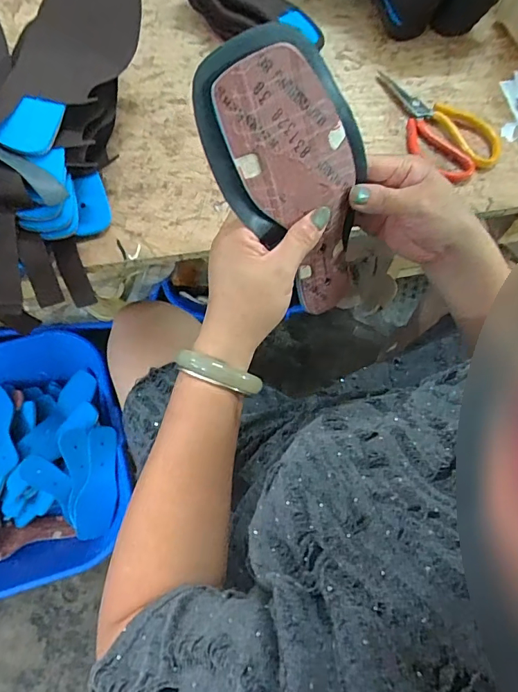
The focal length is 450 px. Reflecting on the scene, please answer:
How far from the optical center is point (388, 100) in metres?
0.585

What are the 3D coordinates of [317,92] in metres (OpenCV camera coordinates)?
(0.039, -0.168, 0.298)

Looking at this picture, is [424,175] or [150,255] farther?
[150,255]

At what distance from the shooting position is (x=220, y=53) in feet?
0.873

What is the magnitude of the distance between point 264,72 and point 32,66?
34.0 centimetres

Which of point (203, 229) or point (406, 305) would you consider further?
point (406, 305)

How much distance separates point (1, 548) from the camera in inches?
38.46

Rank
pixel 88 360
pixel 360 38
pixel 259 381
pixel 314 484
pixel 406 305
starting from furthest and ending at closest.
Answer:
pixel 406 305, pixel 88 360, pixel 360 38, pixel 259 381, pixel 314 484

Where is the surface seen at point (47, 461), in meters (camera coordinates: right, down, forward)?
(-0.419, 0.228, 0.886)

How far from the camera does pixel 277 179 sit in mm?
310

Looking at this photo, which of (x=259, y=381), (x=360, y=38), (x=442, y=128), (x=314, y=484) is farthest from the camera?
(x=360, y=38)

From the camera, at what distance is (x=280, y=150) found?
304mm

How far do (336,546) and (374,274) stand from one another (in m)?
1.005

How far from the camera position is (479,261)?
39.0 centimetres

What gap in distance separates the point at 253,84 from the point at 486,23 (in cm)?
57.1

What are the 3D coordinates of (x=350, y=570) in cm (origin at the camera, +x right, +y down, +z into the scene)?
(3.9, 9.6, 19.2)

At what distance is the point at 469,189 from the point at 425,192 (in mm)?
226

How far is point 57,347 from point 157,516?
818 mm

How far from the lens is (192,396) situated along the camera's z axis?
323 mm

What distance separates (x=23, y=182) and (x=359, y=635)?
448mm

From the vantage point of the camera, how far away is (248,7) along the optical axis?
0.573 meters

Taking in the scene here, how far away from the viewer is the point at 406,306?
4.038 ft

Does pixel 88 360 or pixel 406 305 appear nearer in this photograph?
pixel 88 360
